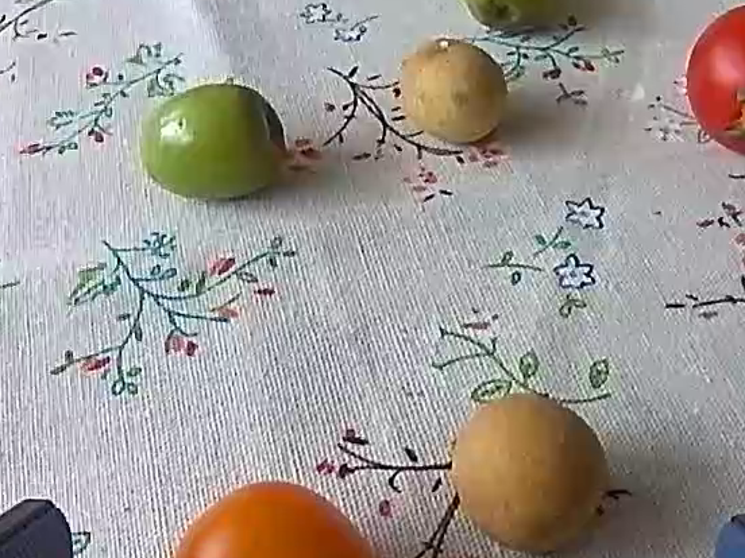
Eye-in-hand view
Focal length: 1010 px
If this photo were cropped to just its right half, would most of the tan round fruit @ (529, 472) survive the crop?
A: no
B: yes
B
If someone accidentally deleted half the image and the tan round fruit @ (529, 472) vanished, which half went, right or left?
A: left
B: right
B
